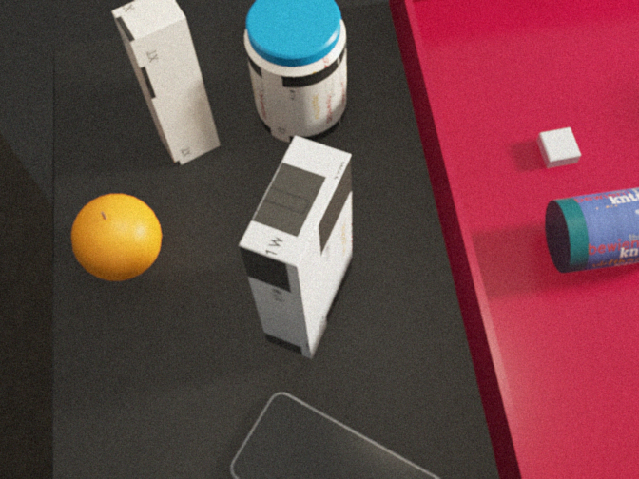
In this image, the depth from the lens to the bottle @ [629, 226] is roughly 63.5 centimeters.
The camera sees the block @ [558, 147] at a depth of 72.2 centimeters.
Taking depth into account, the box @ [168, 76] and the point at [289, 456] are 31.3 centimeters apart.
